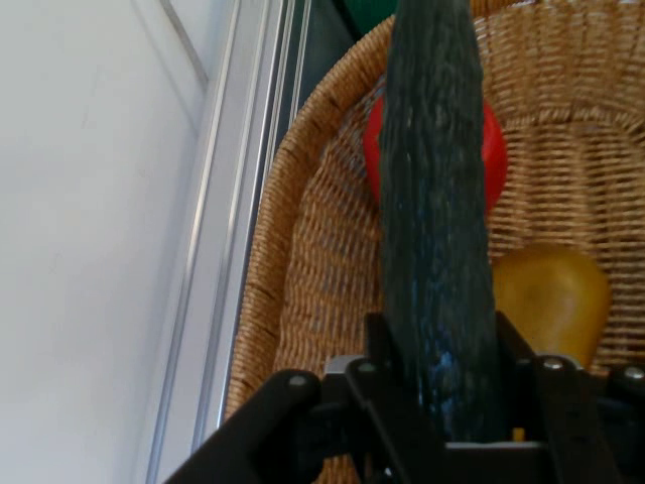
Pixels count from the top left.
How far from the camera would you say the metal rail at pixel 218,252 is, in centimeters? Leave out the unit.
42.8

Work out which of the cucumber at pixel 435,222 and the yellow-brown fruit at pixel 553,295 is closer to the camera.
cucumber

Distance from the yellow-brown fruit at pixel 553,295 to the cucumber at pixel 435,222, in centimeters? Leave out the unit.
10.9

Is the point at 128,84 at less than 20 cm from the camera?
No.

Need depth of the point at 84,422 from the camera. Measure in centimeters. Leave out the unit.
37.5

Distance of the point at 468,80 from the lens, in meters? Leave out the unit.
0.164

